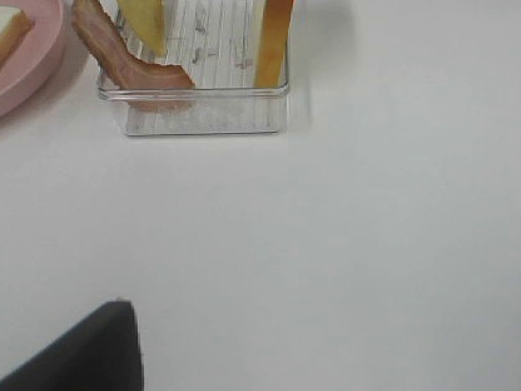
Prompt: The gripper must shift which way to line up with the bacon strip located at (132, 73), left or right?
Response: left

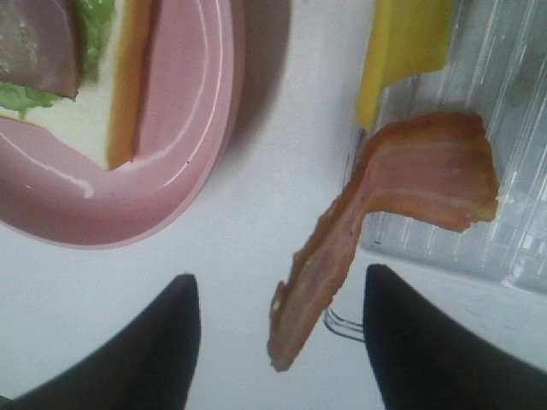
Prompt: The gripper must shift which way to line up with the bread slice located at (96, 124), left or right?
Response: left

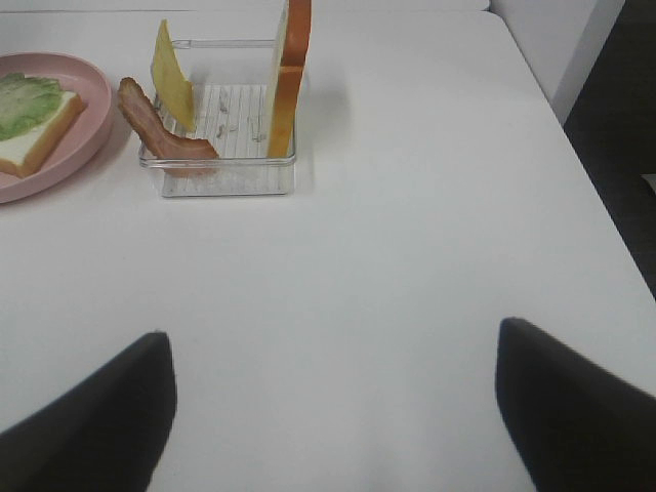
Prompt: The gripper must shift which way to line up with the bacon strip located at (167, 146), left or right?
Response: left

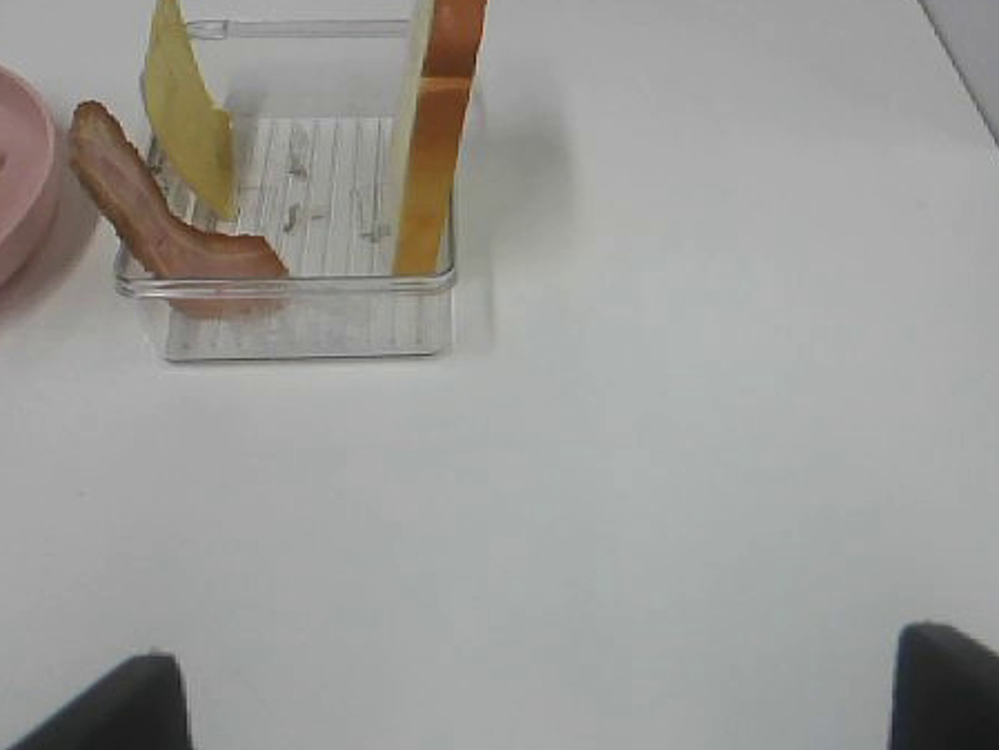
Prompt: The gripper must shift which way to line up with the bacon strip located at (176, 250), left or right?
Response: left

